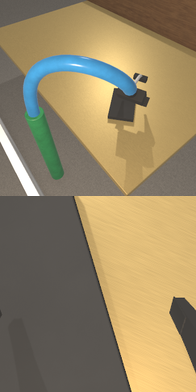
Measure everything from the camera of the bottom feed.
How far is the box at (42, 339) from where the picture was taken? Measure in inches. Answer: 5.2
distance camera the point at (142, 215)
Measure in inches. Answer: 5.3
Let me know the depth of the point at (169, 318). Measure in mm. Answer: 149
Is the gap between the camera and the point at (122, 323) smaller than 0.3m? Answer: yes
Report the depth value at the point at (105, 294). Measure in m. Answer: 0.147
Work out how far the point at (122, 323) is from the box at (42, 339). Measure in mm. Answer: 59
